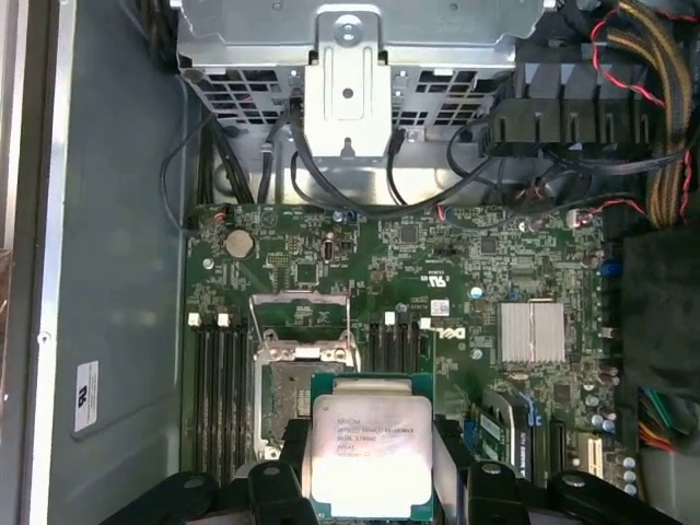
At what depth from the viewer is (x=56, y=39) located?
6.83 inches

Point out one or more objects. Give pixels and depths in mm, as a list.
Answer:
- cpu (363, 446): 150 mm

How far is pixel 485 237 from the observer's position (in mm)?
316

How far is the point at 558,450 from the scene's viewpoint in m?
0.299

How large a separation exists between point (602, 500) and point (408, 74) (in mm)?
229

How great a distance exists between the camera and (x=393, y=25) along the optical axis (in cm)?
24.3

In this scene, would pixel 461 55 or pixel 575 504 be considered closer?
pixel 575 504

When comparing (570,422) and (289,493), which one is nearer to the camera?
(289,493)

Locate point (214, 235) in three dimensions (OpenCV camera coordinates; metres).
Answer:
(-0.097, -0.023, 0.318)

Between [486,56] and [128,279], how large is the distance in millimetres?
237

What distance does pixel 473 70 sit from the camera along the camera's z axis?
0.815 feet

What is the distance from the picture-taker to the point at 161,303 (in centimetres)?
28.4

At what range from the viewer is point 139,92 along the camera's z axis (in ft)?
0.816

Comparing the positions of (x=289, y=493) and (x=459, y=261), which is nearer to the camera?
(x=289, y=493)

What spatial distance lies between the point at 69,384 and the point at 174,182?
0.156 m

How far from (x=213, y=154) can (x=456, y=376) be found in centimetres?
24.8

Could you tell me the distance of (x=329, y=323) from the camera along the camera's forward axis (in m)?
0.313

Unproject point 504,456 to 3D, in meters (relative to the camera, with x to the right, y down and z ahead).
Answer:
(0.087, 0.105, 0.239)
